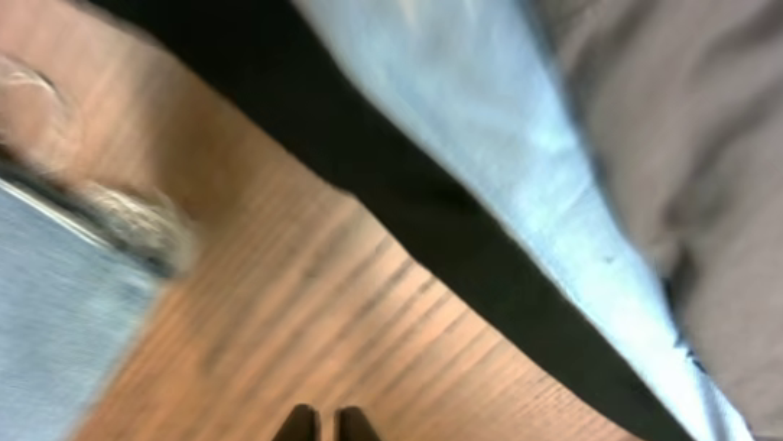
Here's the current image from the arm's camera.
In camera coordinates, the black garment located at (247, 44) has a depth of 0.102 m.
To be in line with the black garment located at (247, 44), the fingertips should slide 0.017 m to the left.
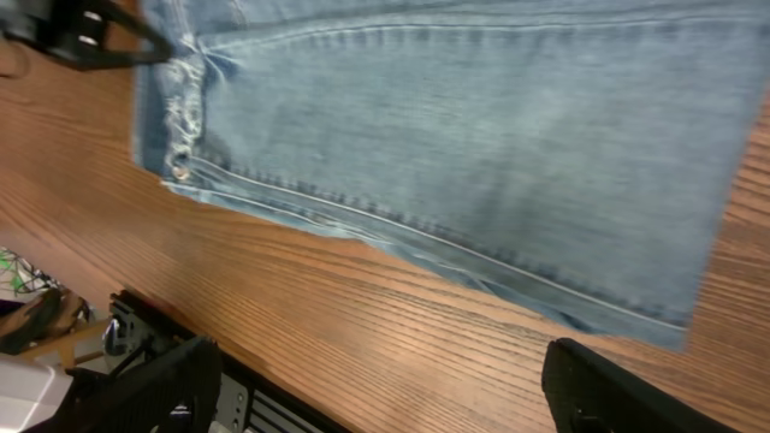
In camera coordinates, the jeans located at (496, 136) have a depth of 0.294 m.
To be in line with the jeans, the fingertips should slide 0.085 m to the right.
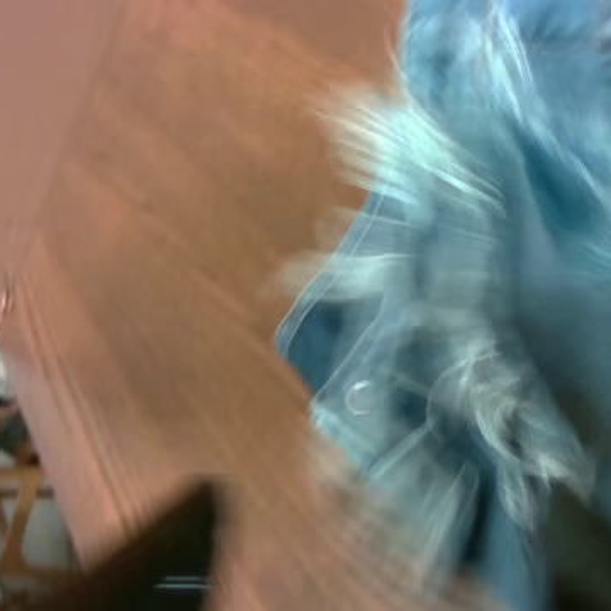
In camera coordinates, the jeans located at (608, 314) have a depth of 0.220 m.
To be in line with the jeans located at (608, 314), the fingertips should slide 0.091 m to the right.
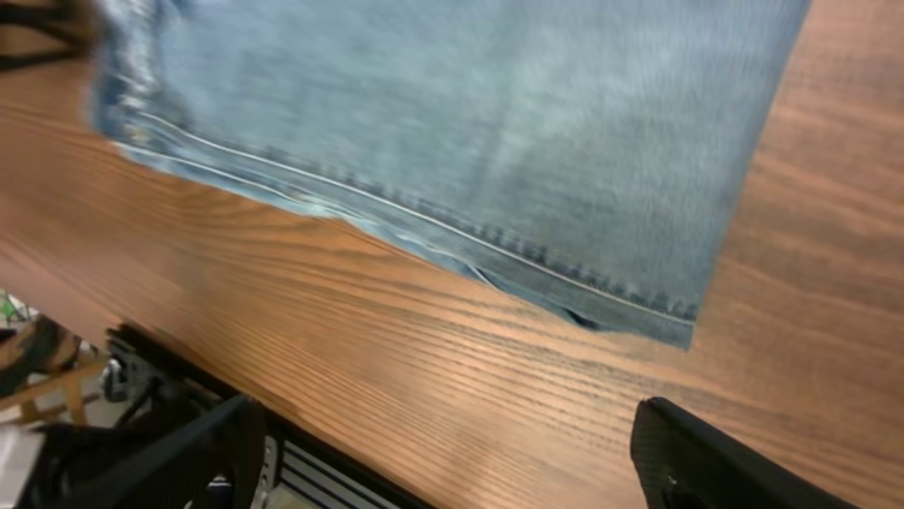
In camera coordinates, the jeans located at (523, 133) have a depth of 0.282 m.
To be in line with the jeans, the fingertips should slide 0.045 m to the right.
